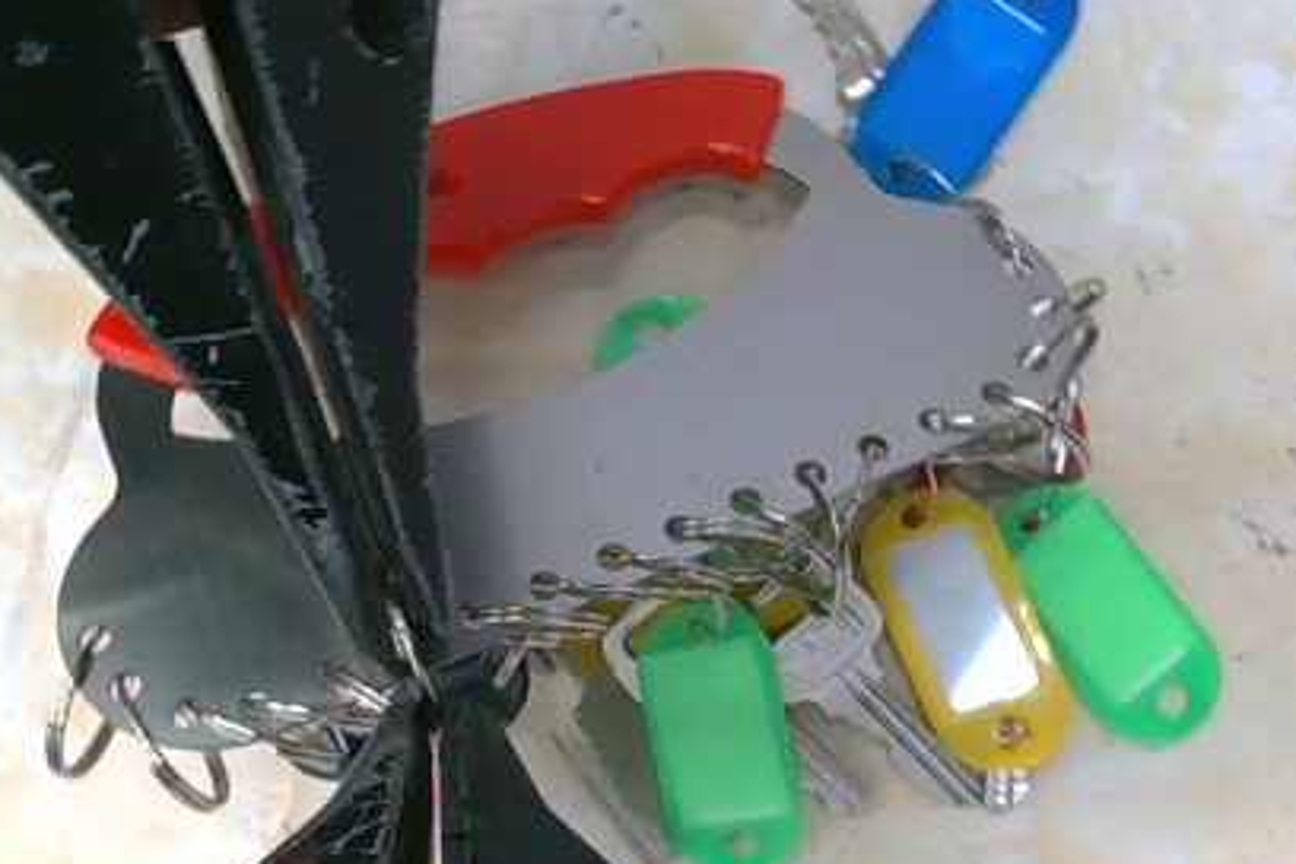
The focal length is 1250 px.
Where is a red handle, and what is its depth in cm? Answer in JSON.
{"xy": [532, 166], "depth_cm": 19.5}
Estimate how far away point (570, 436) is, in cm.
17.0
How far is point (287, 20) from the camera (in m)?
0.093
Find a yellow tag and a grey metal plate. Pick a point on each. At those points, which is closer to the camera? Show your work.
Yellow tag: pixel (983, 675), depth: about 20.0 cm
Grey metal plate: pixel (884, 309), depth: about 17.8 cm
Compare the depths: 17.8 < 20.0
Closer: grey metal plate
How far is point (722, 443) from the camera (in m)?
0.170
